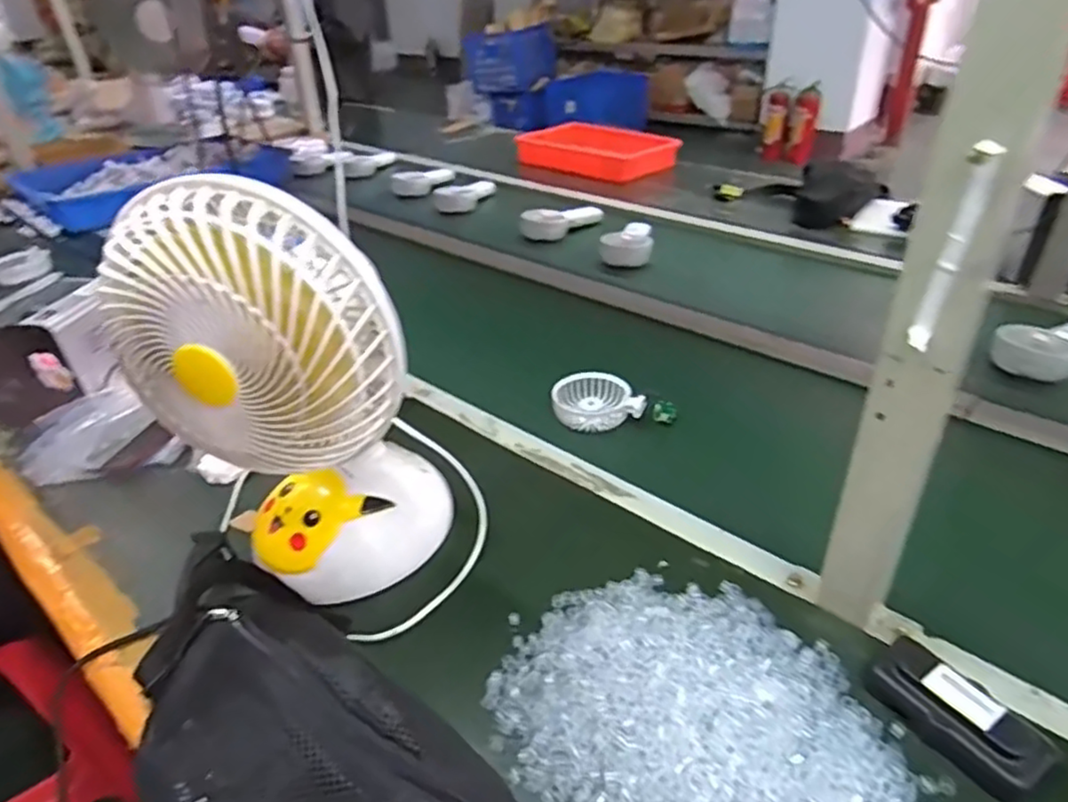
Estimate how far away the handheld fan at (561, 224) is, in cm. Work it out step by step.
Edges: (518, 224), (602, 219)
Physical span ≈ 16.8 cm
Span in the image = √((602 − 518)² + (224 − 219)²) = 84 px
Focal length ≈ 680 px
Distance from the camera = focal length × physical span ÷ span in the image = 680 × 16.8 ÷ 84 = 136.0 cm
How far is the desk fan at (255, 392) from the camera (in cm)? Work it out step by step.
Edges: (151, 185), (420, 568)
Physical span ≈ 35.4 cm
Span in the image = √((420 − 151)² + (568 − 185)²) = 468 px
Distance from the camera = focal length × physical span ÷ span in the image = 680 × 35.4 ÷ 468 = 51.4 cm
